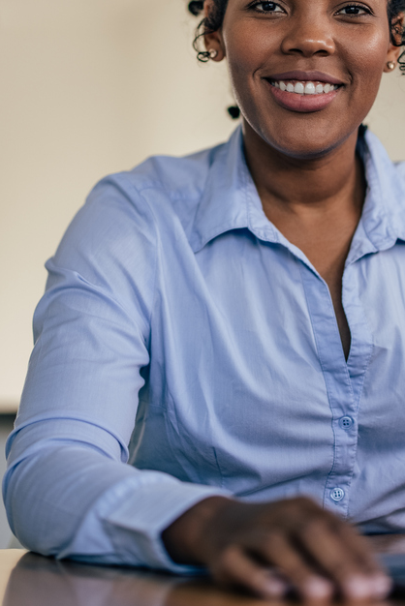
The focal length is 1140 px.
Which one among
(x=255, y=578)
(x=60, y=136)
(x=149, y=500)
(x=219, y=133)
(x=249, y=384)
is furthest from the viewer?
(x=60, y=136)

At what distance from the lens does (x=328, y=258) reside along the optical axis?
1.41 meters

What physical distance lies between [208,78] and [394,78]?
5.07ft

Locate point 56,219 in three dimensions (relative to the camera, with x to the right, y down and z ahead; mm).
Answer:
(-821, -471, 6398)

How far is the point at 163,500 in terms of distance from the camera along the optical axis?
0.89m

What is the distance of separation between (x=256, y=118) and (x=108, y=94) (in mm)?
5213

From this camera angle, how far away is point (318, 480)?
4.28 feet

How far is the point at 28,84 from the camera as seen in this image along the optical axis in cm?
632

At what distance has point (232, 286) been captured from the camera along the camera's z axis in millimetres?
1320

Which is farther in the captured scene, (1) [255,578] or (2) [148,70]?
(2) [148,70]

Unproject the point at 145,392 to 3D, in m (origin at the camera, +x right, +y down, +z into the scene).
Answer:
(-0.06, 0.10, 1.32)

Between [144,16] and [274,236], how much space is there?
519 centimetres

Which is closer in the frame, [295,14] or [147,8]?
[295,14]

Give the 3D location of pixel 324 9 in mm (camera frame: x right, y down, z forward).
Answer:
(147, -354, 1354)

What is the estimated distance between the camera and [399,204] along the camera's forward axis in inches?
56.4

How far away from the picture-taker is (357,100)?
1.40m

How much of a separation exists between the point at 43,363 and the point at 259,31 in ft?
1.70

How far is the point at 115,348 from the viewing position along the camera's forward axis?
45.8 inches

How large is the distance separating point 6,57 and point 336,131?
17.0ft

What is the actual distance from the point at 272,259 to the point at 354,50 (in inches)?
11.0

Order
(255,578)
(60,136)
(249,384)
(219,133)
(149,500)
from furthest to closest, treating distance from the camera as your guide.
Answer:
(60,136) > (219,133) > (249,384) > (149,500) > (255,578)

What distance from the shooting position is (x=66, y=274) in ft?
3.96
